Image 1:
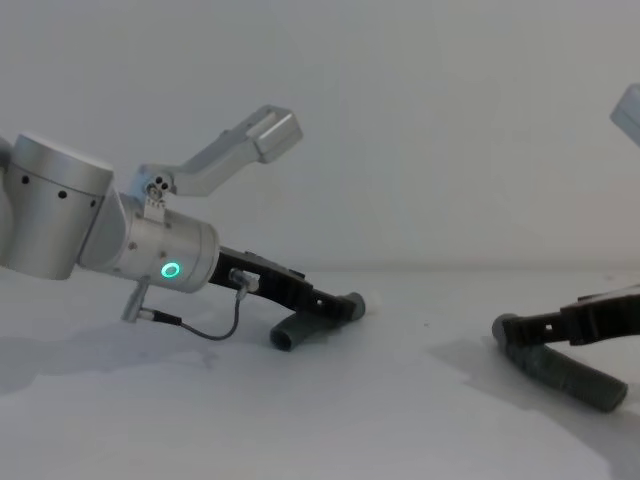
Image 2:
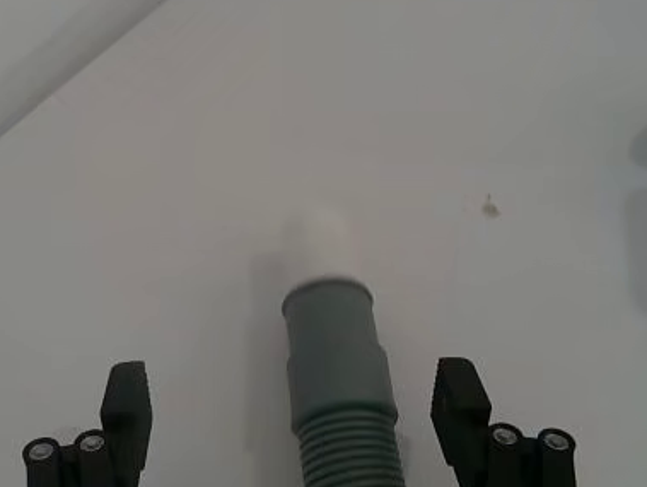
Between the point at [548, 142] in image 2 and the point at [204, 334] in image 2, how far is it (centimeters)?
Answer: 13.6 centimetres.
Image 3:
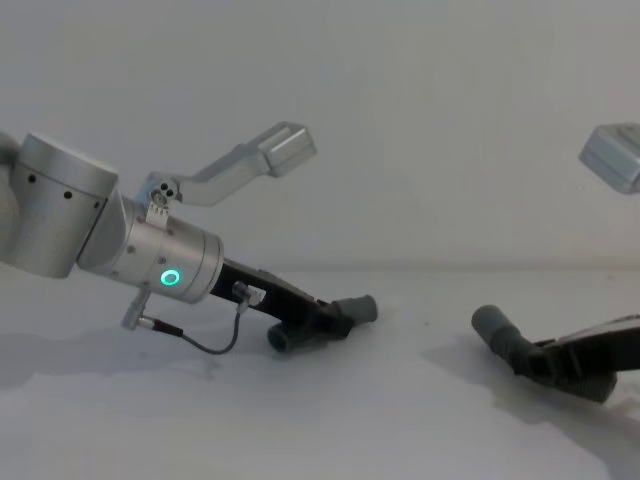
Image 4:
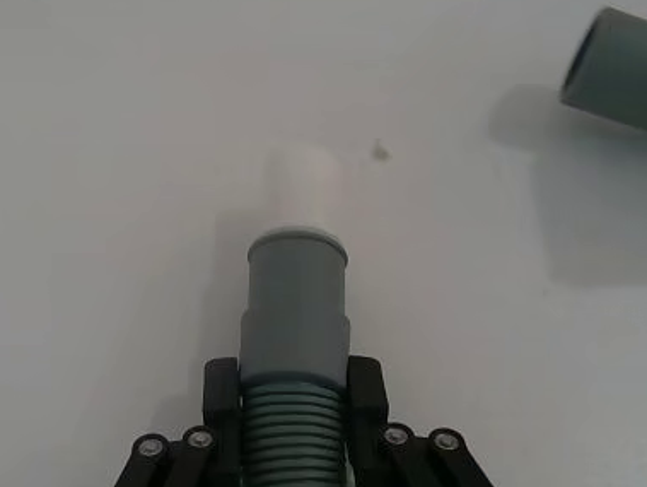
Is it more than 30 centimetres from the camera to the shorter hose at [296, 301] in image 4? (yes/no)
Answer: No.
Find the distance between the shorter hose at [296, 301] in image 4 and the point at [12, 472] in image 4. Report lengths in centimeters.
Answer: 7.6 centimetres.
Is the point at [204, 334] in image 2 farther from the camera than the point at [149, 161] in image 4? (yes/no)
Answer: No.
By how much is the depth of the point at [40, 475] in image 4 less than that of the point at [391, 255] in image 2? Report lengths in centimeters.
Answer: 5.3 centimetres.
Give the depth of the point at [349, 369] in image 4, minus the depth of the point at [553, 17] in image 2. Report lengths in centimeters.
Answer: -12.6 centimetres.
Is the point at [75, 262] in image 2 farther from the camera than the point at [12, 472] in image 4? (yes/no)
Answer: Yes.
